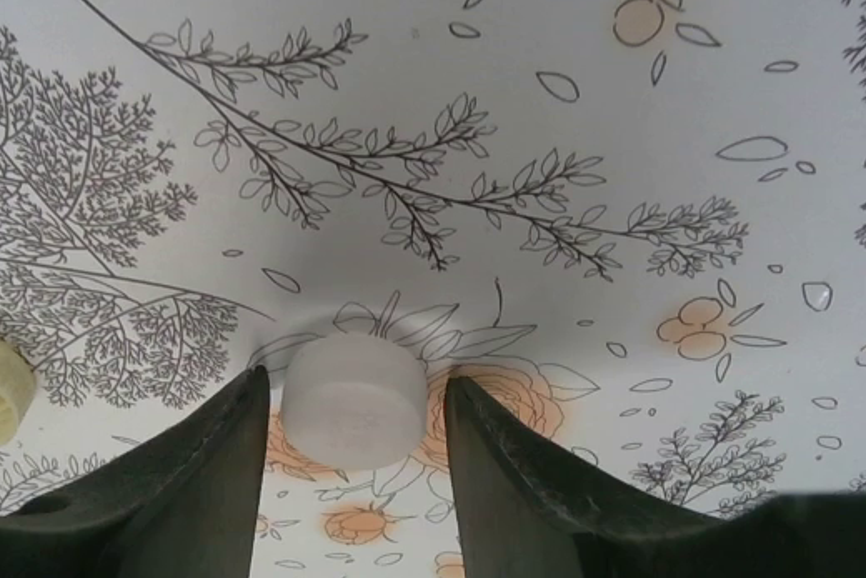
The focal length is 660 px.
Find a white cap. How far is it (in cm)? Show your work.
Position in the image: (353, 405)
Edges: (282, 398), (427, 406)
Size in pixels = √((427 − 282)² + (406 − 398)²) = 145 px
Physical size ≈ 3.1 cm
Distance = focal length × physical size ÷ size in pixels = 660 × 3.1 ÷ 145 = 14.1 cm
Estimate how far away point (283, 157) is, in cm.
11.5
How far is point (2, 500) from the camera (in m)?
0.190
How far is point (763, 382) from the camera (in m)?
0.144
